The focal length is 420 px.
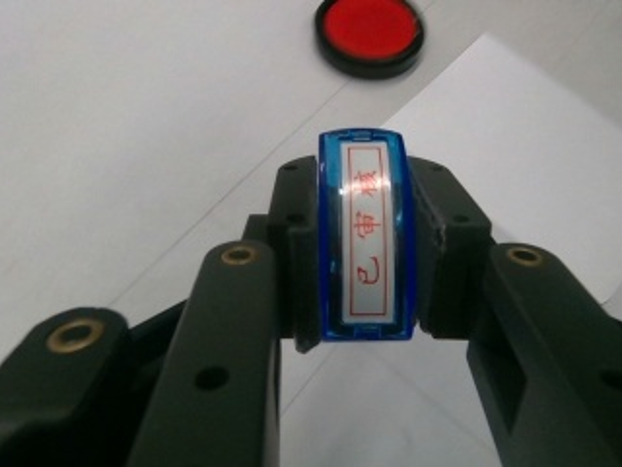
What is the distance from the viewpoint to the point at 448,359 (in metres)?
0.19

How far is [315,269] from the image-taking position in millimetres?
87

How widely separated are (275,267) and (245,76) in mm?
204

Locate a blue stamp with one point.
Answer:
[366,234]

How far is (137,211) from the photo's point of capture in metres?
0.22

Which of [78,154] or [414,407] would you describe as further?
[78,154]

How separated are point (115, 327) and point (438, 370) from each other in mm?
159

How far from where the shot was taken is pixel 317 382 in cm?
18.6

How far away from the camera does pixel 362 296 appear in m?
0.09

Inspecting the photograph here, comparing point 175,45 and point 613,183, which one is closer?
point 613,183

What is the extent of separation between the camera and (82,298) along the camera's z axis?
20.0cm

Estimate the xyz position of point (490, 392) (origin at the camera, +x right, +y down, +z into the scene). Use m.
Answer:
(0.033, 0.029, 0.077)

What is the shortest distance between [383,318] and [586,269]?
0.554 ft

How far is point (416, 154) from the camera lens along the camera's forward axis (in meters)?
0.23

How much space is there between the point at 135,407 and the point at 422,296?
59mm

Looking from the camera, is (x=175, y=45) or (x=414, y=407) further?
(x=175, y=45)

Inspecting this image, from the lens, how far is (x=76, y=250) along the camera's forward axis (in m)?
0.21

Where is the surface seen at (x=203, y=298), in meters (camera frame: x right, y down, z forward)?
(-0.017, 0.010, 0.069)
